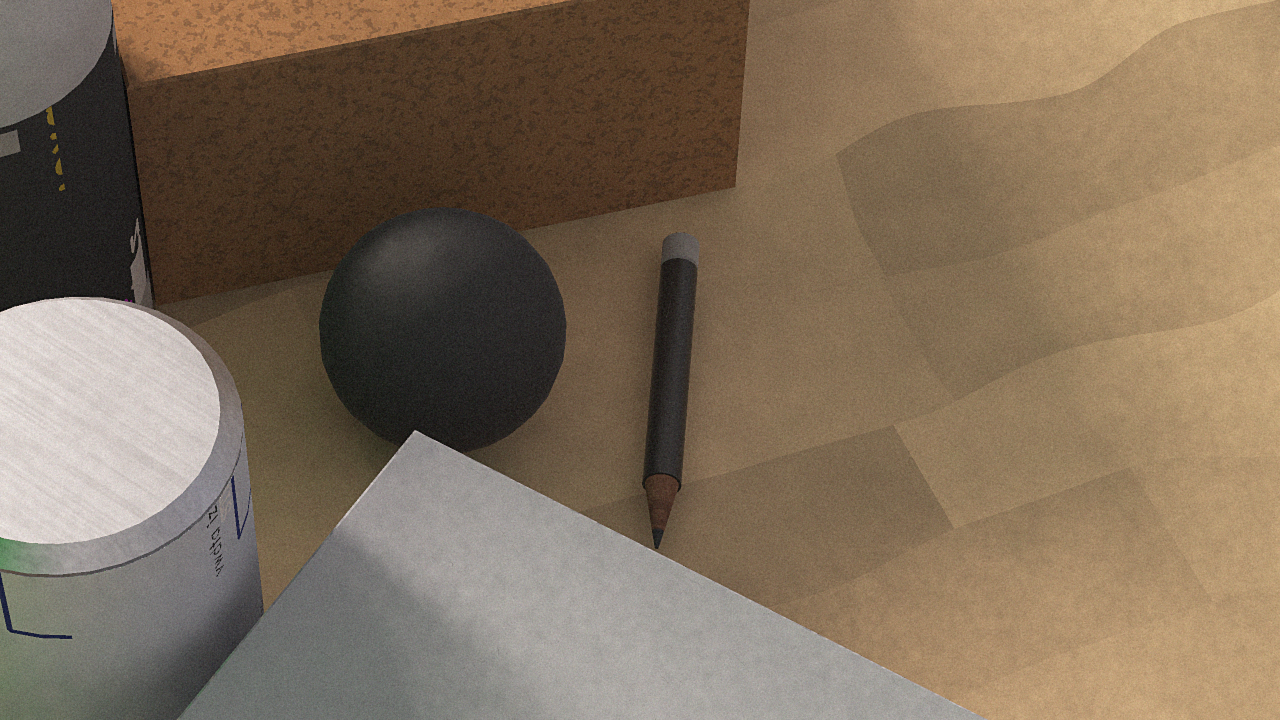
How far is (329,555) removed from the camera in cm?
63.0

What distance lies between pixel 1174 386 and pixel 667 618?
20.2 cm

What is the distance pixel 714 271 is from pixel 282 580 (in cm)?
13.7

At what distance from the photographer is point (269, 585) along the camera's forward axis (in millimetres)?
733

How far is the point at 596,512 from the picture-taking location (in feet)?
2.457

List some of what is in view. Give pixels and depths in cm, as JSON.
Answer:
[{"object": "ball", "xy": [442, 329], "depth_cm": 71.6}]

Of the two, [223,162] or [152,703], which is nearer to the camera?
[152,703]

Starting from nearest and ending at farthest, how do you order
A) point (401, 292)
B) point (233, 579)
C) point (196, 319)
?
point (233, 579) < point (401, 292) < point (196, 319)

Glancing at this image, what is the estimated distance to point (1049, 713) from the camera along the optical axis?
0.718 meters

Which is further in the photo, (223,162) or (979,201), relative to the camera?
(979,201)

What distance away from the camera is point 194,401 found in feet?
2.006

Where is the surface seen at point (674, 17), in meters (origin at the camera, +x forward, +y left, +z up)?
(0.758, -0.008, 0.080)

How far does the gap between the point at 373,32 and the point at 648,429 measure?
0.112 m

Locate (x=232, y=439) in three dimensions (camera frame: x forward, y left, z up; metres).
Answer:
(0.609, 0.077, -0.015)

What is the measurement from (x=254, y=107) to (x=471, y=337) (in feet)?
0.251

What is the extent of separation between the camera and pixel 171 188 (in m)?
0.753

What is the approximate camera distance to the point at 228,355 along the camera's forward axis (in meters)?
0.775

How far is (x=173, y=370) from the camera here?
2.021ft
